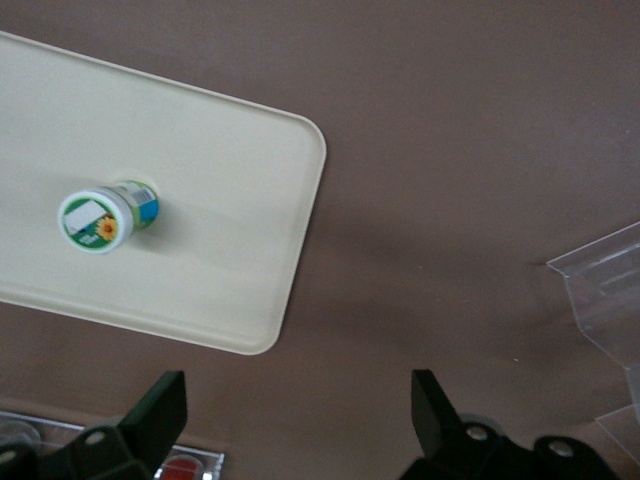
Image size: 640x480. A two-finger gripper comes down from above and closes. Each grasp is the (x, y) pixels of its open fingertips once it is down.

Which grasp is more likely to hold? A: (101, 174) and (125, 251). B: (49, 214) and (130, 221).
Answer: A

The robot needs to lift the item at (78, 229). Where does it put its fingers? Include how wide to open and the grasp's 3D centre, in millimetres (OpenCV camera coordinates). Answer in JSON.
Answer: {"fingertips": [[88, 176], [131, 252]], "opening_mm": 76, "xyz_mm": [-192, -22, 344]}

